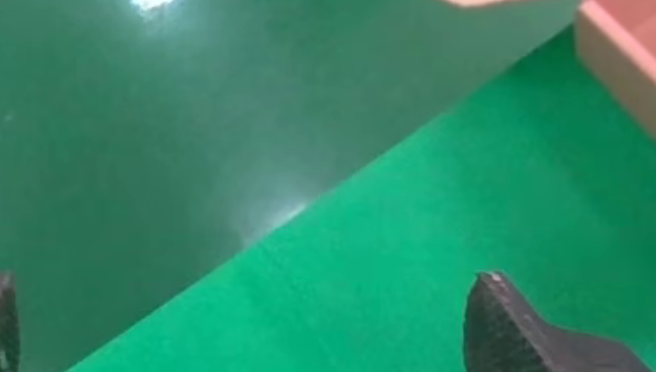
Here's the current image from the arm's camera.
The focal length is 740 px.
- Could you estimate how far the spot at pixel (103,23) is from the camera? No need to be exact. Say it as you would aloud.
- Fifty-two centimetres
- In this picture, how far from the camera is the spot at pixel (348,41)? No need to be exact. Say it as you would aloud.
- Forty-six centimetres
- Find the distance between the spot at pixel (2,292) and the camera. No need to be exact. Say it as you would aloud.
- Fourteen centimetres
